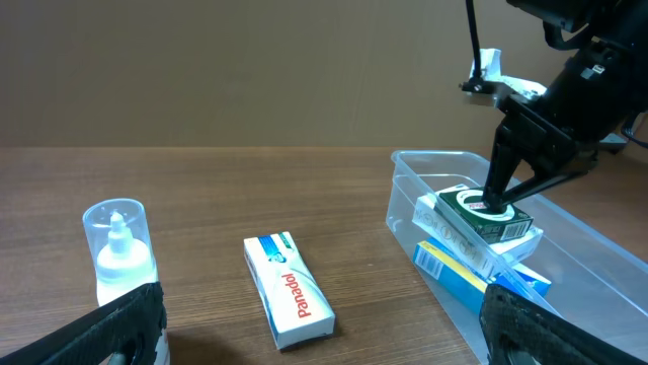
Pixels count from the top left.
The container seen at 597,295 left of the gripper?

no

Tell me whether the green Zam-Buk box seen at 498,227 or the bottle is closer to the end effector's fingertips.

the bottle

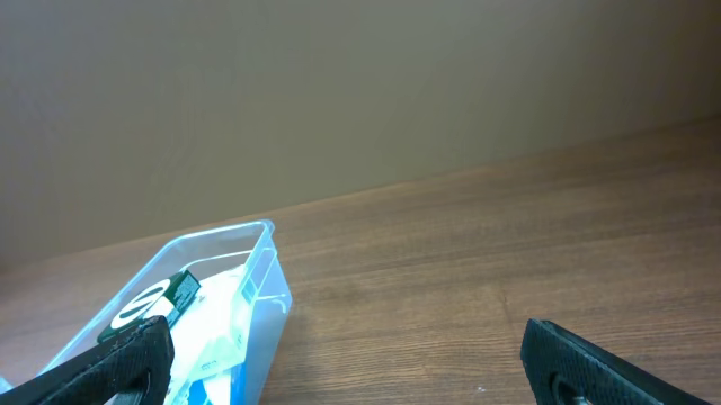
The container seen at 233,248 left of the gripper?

yes

